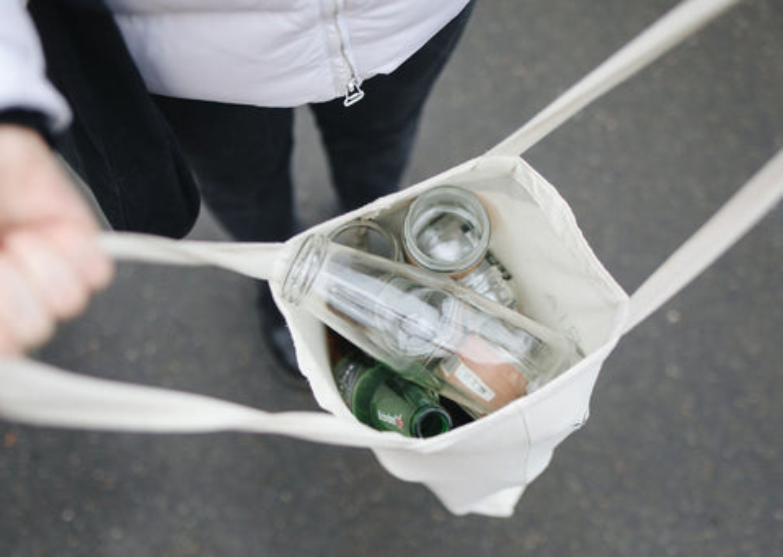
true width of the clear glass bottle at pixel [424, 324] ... 8.5 cm.
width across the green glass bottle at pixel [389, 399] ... 4.9 cm.
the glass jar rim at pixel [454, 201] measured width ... 7.5 cm.
